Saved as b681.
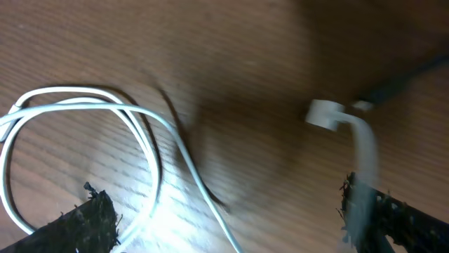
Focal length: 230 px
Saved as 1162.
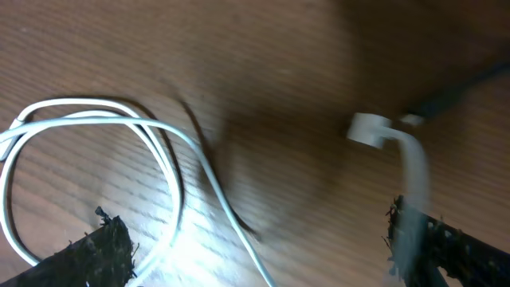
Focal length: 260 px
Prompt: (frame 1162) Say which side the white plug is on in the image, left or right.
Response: right

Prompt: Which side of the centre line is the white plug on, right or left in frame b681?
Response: right

